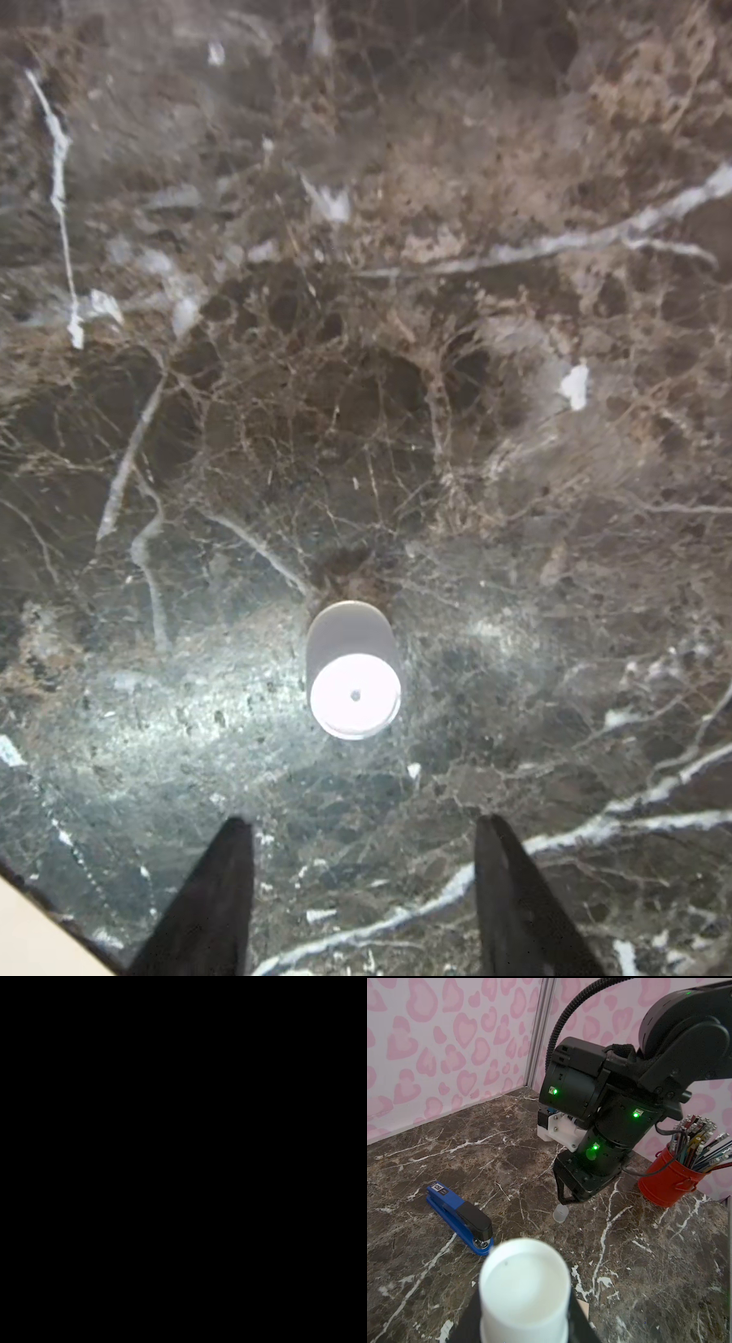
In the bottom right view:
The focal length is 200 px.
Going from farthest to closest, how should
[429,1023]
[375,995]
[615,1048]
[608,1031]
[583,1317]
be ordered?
[608,1031], [429,1023], [375,995], [615,1048], [583,1317]

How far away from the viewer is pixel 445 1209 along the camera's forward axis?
33.7 centimetres

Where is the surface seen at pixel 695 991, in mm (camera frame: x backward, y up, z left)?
(-156, 109, -99)

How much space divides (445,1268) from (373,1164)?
25.8 cm

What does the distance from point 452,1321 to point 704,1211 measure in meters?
0.59

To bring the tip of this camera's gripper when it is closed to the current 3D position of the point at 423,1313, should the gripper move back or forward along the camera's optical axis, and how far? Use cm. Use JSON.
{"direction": "back", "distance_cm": 2.7}

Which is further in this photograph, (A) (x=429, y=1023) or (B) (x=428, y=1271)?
(A) (x=429, y=1023)

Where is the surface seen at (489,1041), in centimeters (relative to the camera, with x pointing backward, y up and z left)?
(-58.1, 32.7, 17.8)

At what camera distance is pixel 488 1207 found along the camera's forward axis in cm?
38.5

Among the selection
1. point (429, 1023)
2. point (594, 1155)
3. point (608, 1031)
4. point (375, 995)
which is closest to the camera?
point (594, 1155)

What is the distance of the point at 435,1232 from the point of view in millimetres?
322

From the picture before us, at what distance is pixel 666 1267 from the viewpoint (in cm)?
41.5

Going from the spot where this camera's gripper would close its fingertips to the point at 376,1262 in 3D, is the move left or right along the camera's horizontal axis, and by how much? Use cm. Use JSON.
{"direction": "left", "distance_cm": 24.0}

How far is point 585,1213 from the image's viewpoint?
446 millimetres

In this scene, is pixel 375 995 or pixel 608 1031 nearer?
pixel 375 995

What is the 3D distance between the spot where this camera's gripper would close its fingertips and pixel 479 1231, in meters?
0.22

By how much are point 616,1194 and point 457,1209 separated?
1.198 ft

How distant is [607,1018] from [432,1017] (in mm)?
474

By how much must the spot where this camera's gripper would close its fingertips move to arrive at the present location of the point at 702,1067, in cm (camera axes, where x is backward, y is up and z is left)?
(-7.8, 11.7, -12.7)

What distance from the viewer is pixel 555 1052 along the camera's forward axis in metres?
0.20

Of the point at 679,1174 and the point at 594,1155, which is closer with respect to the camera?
the point at 594,1155

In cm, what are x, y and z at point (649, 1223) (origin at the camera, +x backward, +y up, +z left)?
(-47.9, -12.8, -21.3)

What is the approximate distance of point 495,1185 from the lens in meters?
0.42

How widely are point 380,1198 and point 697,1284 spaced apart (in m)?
0.59

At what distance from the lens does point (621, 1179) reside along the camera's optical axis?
557 mm

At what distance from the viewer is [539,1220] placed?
40.0 cm

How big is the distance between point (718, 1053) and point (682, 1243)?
412 mm
